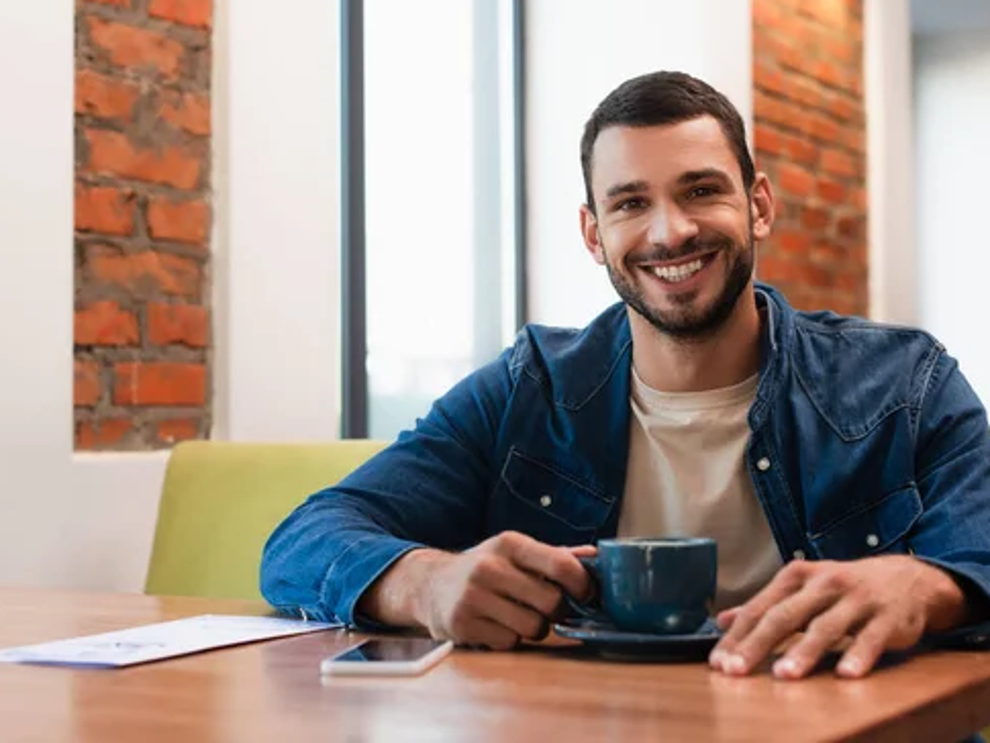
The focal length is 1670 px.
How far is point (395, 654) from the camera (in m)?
1.164
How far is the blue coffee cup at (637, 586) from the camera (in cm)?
121.8
